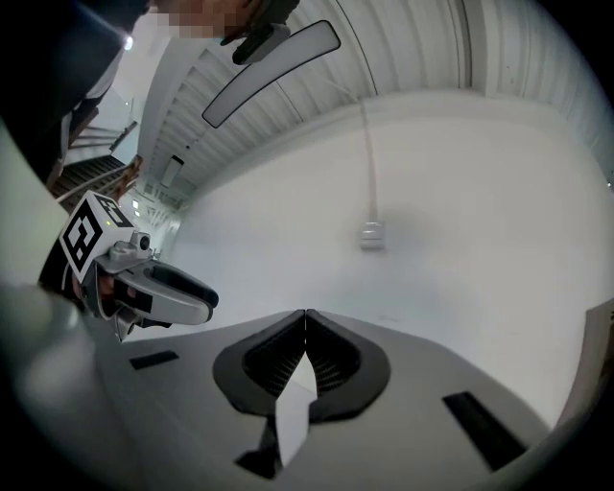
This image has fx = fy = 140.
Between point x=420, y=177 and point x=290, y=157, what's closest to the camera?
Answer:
Point x=420, y=177.
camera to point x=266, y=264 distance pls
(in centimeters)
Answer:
About 68.8 cm.
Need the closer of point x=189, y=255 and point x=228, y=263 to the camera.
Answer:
Point x=228, y=263.
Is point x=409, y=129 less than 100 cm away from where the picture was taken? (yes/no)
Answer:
Yes.
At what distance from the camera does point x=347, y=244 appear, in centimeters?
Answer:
About 52.2 cm.
